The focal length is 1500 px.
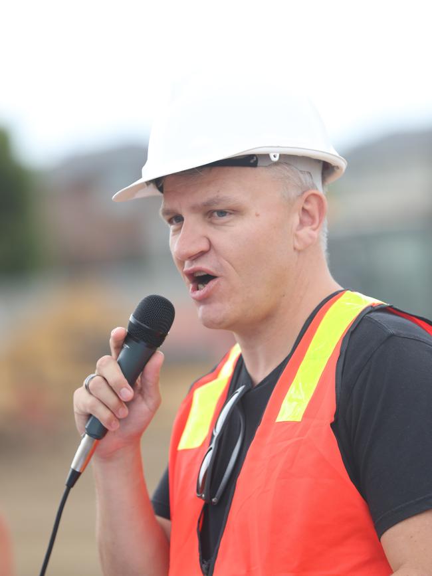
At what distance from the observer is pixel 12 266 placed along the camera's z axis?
52.0 meters

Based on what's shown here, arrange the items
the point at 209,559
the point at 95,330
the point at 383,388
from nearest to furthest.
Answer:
the point at 383,388, the point at 209,559, the point at 95,330

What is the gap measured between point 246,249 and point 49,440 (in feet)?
72.3

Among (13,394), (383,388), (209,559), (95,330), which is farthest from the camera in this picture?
(95,330)

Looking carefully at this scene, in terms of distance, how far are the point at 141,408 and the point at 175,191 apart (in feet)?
2.84

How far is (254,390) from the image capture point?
4617 millimetres

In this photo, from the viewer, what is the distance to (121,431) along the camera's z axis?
200 inches

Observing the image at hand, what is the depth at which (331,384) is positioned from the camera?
3834 millimetres

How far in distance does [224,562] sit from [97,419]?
32.7 inches

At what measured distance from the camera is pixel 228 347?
3844 centimetres

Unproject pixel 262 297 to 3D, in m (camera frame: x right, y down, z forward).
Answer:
(0.14, 0.03, 4.48)

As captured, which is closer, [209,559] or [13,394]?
[209,559]

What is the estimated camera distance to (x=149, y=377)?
500 centimetres

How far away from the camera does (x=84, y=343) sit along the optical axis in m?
32.5

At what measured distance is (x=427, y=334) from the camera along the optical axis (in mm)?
3910

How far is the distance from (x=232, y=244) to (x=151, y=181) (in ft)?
2.21

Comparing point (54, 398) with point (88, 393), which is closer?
point (88, 393)

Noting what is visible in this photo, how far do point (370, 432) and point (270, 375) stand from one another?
42.6 inches

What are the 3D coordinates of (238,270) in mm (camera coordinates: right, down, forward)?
(68, -51, 4434)

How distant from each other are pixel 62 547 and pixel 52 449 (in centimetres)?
1046

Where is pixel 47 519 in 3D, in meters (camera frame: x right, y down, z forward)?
(-1.91, 2.62, 17.06)

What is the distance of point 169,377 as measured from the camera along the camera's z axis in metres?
36.7

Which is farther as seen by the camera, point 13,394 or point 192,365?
point 192,365
